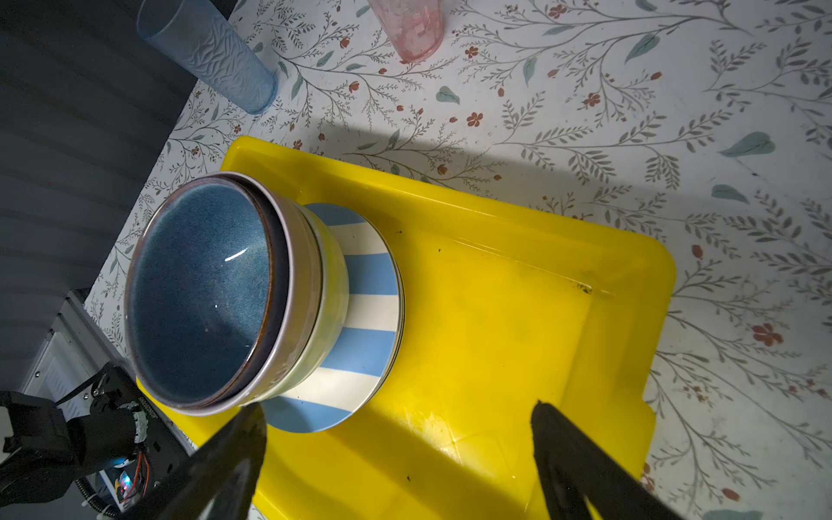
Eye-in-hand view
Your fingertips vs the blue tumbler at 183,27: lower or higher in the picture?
Lower.
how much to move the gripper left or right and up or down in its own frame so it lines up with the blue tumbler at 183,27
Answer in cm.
22.8 cm to the left, then 14.9 cm up.
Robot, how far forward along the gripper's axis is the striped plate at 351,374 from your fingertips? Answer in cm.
12.0 cm.
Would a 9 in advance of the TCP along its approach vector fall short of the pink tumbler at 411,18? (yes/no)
Yes.
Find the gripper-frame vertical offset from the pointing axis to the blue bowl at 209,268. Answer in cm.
3.6 cm down.
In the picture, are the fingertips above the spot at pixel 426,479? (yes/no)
Yes.
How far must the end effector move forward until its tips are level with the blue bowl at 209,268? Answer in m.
0.159 m.
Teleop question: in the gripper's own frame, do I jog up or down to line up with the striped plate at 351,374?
Down.
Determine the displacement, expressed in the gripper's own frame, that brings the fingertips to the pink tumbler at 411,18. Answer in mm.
16 mm to the right, then 154 mm up, then 307 mm forward.
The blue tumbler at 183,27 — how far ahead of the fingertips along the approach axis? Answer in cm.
32.1 cm.
